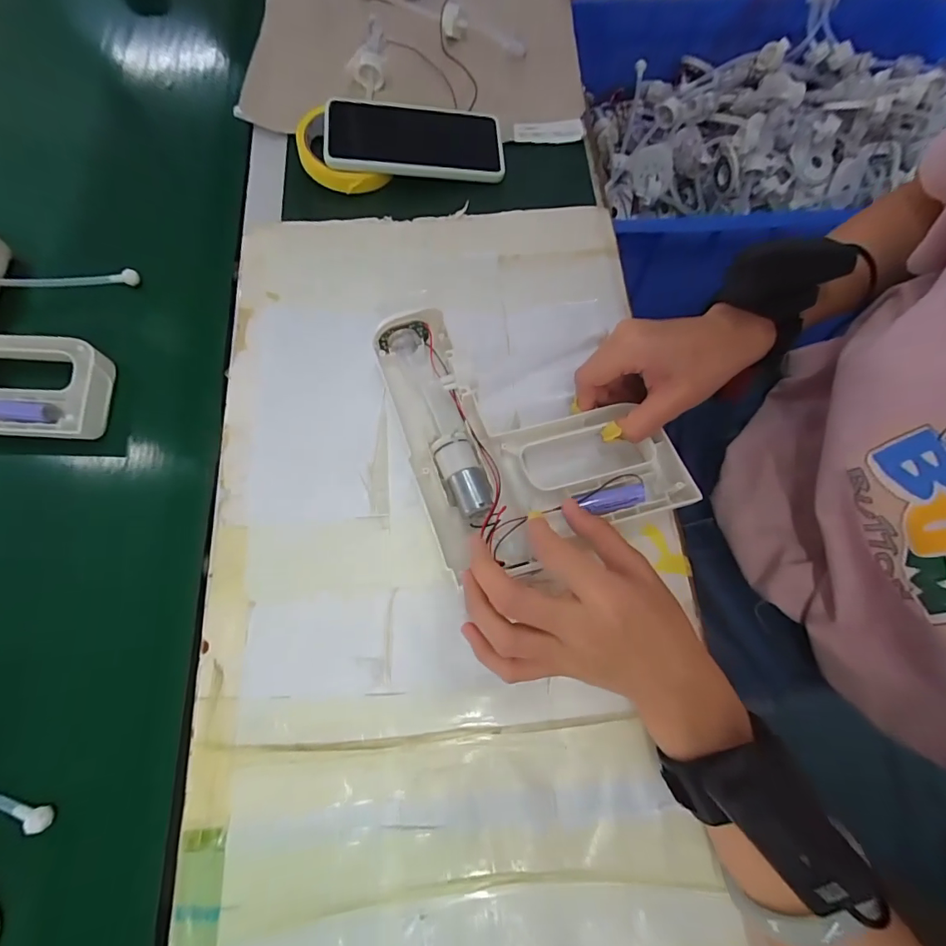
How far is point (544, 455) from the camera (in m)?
0.33
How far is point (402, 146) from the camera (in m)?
0.45
